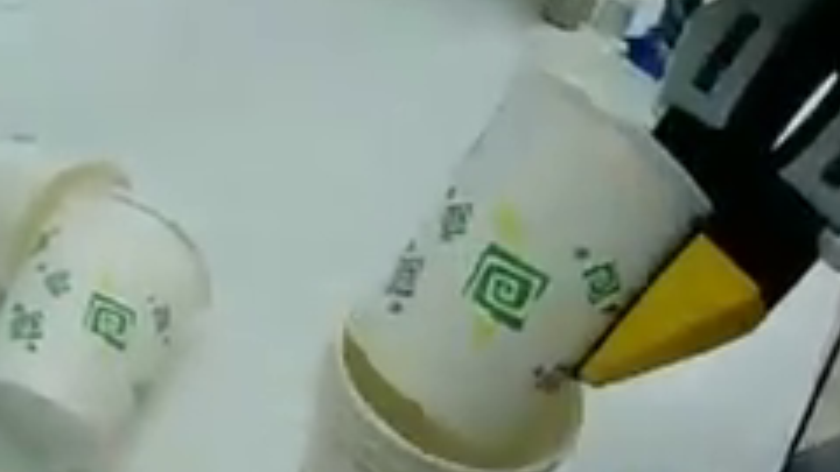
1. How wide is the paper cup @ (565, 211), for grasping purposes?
2.1 inches
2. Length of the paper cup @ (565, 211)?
3.4 inches
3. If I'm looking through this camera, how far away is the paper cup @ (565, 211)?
6.6 inches
